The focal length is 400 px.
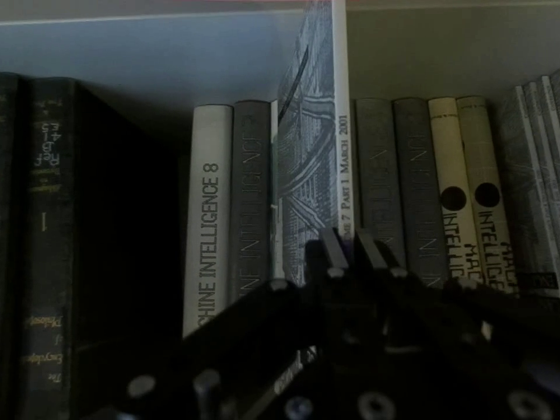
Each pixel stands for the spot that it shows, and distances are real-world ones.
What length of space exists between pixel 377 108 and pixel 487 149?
0.11 meters

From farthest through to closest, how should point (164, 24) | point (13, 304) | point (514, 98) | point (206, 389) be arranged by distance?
point (514, 98) > point (13, 304) > point (164, 24) > point (206, 389)

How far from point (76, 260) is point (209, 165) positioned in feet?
0.49

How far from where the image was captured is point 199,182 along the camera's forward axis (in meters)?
0.40

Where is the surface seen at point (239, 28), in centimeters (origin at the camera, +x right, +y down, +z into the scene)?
(-2.9, -13.0, 28.6)

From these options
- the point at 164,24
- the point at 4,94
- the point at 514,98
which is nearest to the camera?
the point at 164,24

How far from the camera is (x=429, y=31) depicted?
0.957 ft

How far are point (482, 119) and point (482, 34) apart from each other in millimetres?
112

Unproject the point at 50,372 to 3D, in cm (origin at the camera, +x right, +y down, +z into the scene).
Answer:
(-17.6, 12.5, 30.2)

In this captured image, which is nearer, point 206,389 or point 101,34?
point 206,389

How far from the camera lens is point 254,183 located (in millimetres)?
384

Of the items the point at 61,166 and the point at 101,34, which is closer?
the point at 101,34

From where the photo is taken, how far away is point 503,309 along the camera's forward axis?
4.46 inches

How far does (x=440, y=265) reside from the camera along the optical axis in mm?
373

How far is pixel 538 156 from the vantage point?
1.176 feet

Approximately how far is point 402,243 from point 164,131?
297 mm

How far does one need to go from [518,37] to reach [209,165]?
0.914 ft

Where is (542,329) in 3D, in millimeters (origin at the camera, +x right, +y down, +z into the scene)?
(66, 30, 103)

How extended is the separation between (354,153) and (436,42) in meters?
0.12

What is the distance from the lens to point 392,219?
37.9cm

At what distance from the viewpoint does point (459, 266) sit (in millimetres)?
372

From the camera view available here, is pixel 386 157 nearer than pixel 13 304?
No

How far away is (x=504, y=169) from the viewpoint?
0.39m
